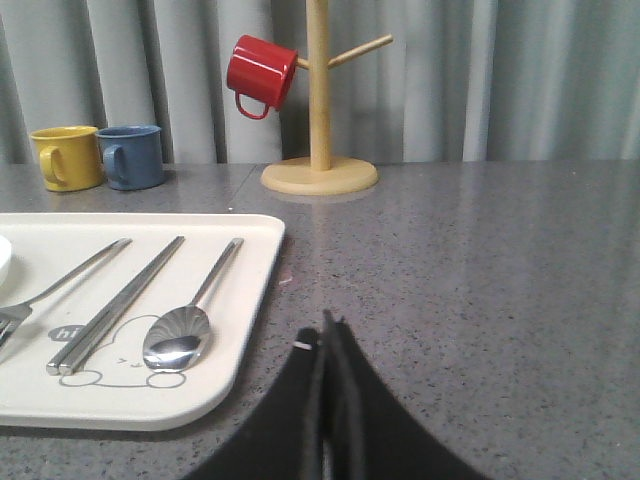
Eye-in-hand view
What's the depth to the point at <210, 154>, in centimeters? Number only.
72.7
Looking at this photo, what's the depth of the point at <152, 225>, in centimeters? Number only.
47.3
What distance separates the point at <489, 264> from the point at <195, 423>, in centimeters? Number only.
25.5
